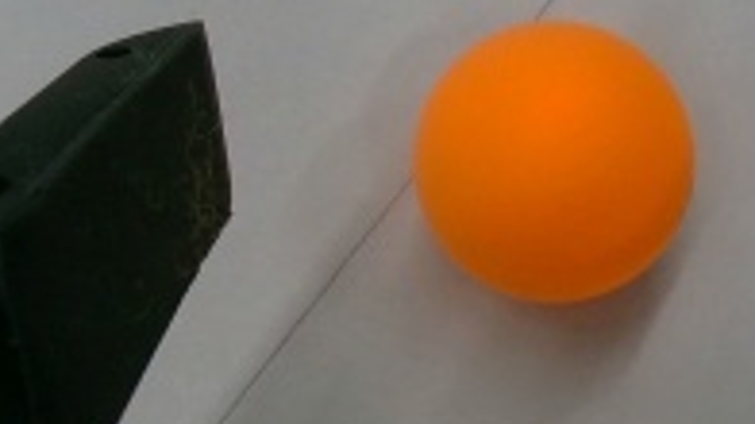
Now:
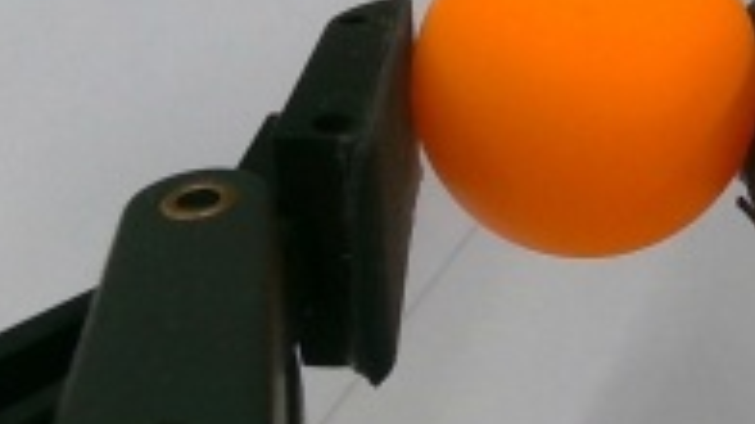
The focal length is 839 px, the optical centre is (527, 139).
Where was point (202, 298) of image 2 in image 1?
on the gripper
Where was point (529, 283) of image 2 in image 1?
hidden
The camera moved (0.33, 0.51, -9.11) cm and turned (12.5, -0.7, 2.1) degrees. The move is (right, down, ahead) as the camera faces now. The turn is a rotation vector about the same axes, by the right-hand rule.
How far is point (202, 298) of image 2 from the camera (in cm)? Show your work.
In image 1: it moves with the camera, so can't triangulate
Estimated depth: about 6.4 cm
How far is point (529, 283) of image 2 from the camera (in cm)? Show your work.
In image 1: hidden, so can't triangulate
Estimated depth: about 22.5 cm
